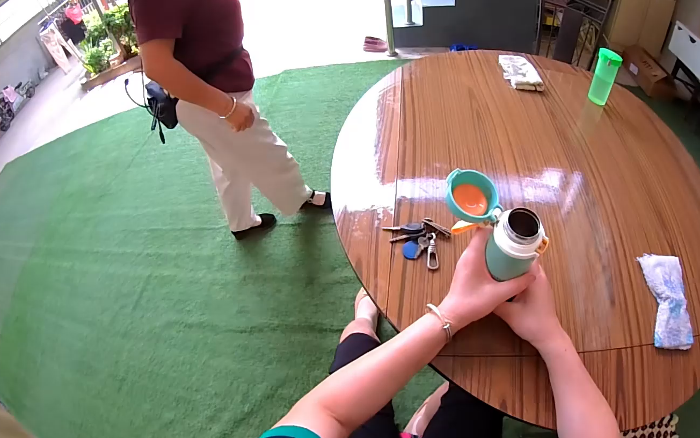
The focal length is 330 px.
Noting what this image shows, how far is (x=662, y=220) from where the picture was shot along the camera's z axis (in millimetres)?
469

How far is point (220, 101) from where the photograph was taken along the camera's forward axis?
0.735 metres

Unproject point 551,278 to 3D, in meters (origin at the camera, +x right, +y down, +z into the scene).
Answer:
(0.333, 0.094, 0.465)

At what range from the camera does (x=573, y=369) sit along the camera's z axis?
321 millimetres

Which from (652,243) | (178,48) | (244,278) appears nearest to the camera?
(652,243)

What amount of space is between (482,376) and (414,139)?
47.0 cm

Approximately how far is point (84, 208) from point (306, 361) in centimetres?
191.9

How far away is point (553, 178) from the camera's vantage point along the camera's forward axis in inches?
22.32

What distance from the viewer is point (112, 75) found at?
3.101 metres

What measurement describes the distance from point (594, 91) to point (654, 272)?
21.49 inches

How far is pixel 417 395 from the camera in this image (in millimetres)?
1025

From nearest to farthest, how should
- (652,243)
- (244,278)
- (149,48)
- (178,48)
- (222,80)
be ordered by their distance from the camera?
(652,243) → (149,48) → (178,48) → (222,80) → (244,278)

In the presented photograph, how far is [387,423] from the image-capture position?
57.3 centimetres

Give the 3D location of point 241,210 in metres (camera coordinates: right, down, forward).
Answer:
(-0.456, -0.037, 1.340)

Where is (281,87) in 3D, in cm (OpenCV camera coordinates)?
(-46.5, -89.8, 208.7)

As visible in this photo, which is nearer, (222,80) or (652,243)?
(652,243)

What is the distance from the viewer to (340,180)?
0.639 metres

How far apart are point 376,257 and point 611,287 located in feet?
1.383

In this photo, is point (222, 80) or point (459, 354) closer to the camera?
point (459, 354)

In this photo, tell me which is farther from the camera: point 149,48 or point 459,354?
point 149,48

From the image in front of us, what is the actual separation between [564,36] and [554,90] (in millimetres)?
822

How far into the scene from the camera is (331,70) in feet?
6.919

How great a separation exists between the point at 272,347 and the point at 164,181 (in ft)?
4.267
